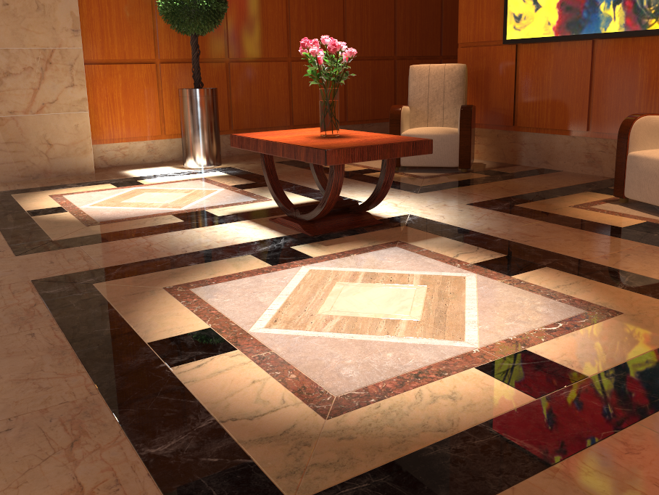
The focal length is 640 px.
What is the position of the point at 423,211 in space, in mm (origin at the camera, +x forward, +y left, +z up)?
(4260, -624, 239)

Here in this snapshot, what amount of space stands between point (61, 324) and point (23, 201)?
2.85 m

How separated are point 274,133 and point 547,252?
186cm

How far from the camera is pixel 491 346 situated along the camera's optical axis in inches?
87.0

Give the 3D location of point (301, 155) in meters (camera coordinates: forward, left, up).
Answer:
(3.45, 0.15, 0.50)

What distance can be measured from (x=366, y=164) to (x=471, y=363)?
4499 millimetres

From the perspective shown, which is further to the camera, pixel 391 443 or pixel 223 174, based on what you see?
pixel 223 174

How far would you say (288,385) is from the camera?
1971mm

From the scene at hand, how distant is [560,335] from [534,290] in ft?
1.54

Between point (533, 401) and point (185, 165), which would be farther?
point (185, 165)

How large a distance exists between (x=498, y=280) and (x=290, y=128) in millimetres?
5236

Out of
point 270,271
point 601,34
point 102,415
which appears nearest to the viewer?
point 102,415

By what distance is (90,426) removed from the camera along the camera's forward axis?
1.76 metres

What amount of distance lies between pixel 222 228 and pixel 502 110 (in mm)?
3446

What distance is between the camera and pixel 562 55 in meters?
5.50

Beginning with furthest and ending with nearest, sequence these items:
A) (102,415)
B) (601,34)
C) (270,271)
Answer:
1. (601,34)
2. (270,271)
3. (102,415)

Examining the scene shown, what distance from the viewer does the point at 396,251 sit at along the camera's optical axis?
335cm

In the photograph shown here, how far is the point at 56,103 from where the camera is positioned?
19.4 feet

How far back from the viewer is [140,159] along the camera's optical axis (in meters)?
6.82

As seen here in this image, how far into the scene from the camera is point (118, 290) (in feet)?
9.31

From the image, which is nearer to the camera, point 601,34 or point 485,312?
point 485,312

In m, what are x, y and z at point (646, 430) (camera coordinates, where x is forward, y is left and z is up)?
(1.70, -0.82, -0.47)

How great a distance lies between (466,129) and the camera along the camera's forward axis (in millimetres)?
5649
